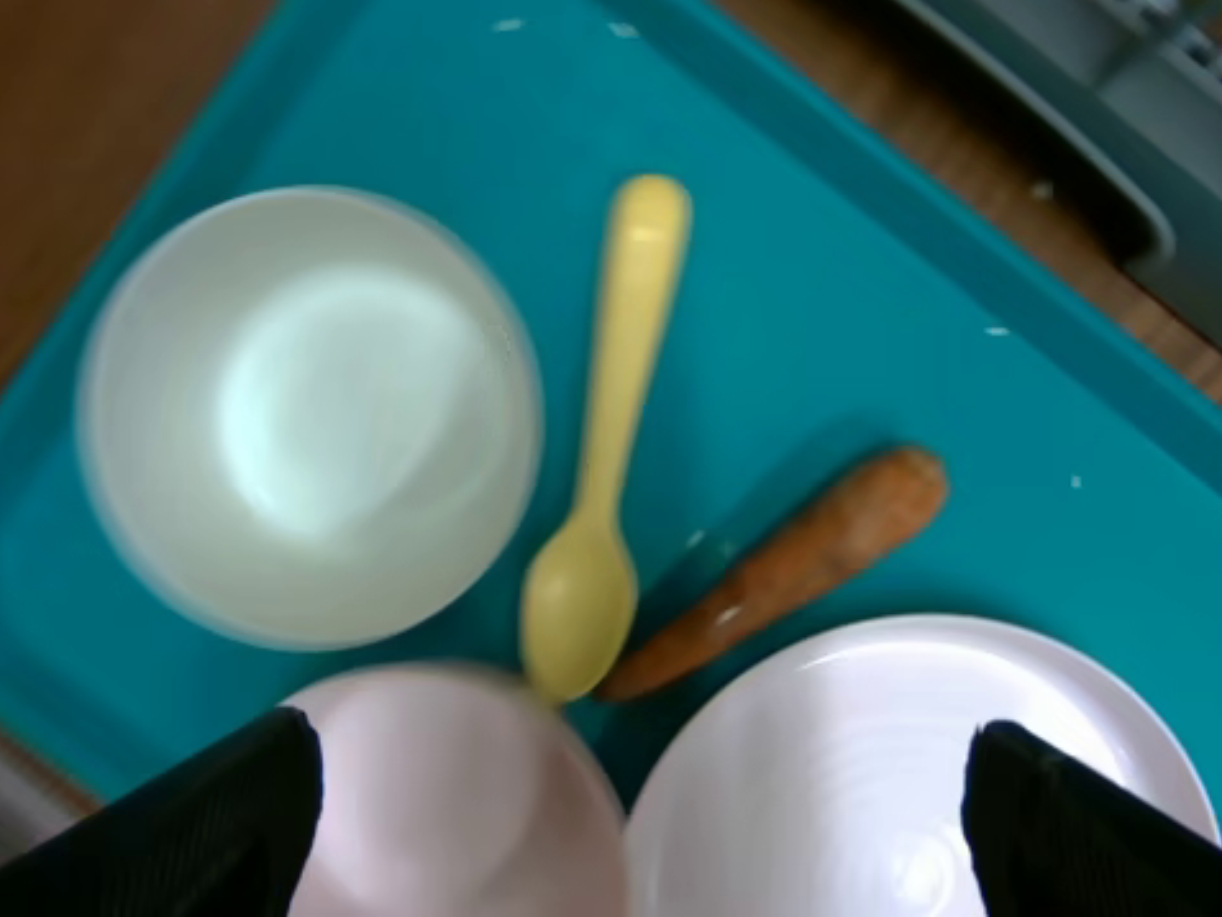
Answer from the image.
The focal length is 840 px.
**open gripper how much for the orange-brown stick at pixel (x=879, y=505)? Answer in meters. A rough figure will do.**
0.02 m

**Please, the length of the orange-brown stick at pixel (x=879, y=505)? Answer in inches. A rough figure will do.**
5 in

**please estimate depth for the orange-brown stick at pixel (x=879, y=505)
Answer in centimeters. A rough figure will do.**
24 cm

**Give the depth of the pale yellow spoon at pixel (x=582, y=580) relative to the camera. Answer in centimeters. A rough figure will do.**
25 cm

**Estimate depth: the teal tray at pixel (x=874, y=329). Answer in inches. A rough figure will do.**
10 in

